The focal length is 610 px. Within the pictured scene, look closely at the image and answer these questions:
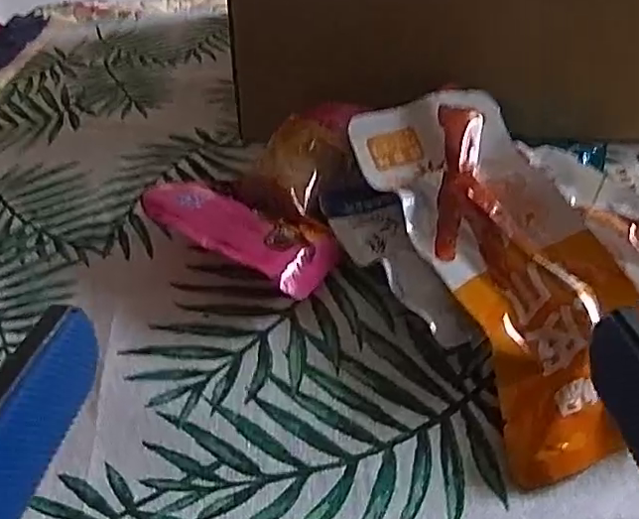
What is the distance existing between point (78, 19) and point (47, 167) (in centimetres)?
102.4

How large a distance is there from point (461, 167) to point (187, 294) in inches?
4.72

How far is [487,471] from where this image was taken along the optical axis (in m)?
0.173

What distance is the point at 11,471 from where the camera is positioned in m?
0.079

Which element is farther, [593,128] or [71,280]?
[593,128]

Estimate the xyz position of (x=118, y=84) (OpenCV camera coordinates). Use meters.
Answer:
(-0.135, -0.112, 0.378)

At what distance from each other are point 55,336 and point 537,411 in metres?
0.138

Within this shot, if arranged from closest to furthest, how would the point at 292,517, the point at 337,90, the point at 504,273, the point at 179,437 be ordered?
1. the point at 292,517
2. the point at 179,437
3. the point at 504,273
4. the point at 337,90

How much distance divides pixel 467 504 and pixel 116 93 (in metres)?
0.322

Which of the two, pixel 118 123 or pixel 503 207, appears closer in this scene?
pixel 503 207

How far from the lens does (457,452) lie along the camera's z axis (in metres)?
0.179

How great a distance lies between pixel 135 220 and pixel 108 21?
0.301 meters

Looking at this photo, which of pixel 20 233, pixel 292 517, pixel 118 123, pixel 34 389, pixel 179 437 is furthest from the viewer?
pixel 118 123

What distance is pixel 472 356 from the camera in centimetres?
20.9

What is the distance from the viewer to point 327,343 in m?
0.216

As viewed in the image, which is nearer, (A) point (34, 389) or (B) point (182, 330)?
(A) point (34, 389)

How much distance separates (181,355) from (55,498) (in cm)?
6.9

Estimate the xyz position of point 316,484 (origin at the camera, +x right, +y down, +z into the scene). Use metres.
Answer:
(-0.002, 0.067, 0.172)

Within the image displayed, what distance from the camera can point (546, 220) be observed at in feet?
0.695

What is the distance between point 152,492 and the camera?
16.9cm

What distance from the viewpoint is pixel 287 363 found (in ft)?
0.686

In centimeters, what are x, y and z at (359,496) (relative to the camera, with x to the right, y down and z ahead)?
(1.1, 7.0, 16.9)

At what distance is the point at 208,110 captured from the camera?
35.0 centimetres
